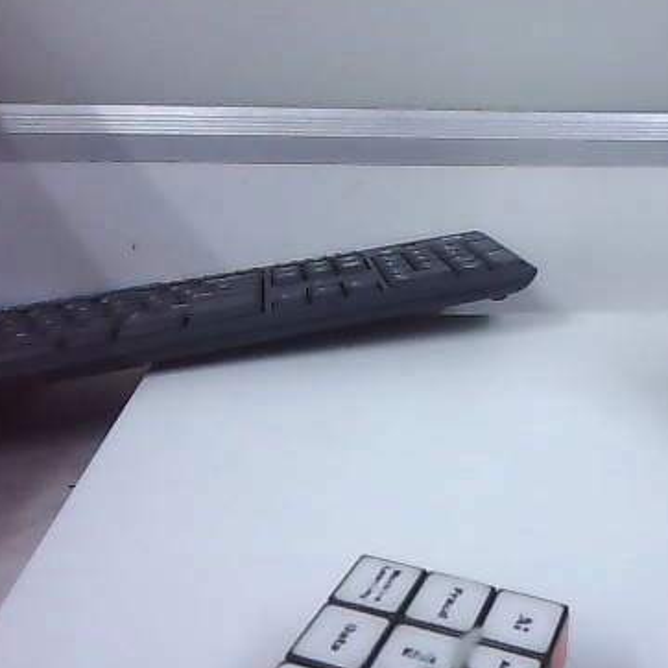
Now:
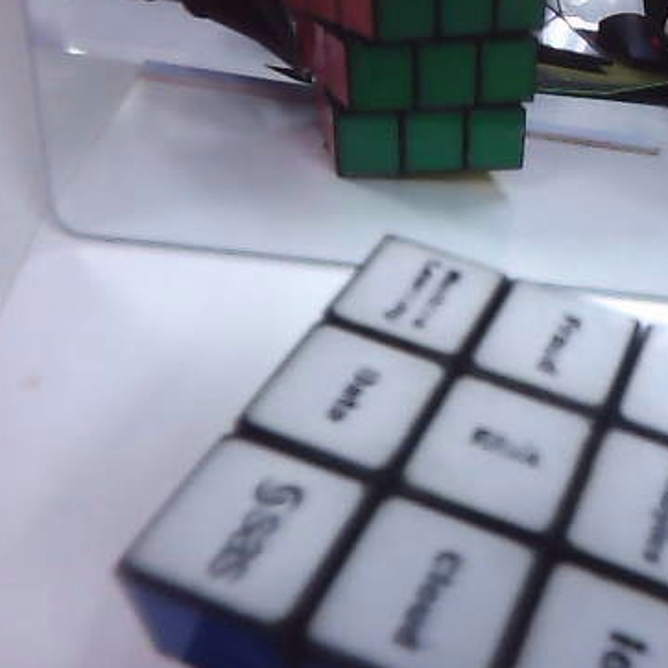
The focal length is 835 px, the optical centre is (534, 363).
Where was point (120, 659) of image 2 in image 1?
out of view
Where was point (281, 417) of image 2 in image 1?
moved
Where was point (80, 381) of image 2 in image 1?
out of view
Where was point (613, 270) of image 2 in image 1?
out of view
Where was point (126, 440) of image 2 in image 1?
out of view
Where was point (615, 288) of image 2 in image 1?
out of view
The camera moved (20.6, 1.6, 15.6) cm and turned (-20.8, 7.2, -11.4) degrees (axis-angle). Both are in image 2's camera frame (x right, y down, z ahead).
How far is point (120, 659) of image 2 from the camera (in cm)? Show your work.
Match in image 1: out of view, so can't triangulate
Depth: about 12.5 cm
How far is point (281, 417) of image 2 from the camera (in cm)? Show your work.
Match in image 1: it moved, so can't triangulate
Depth: about 8.9 cm
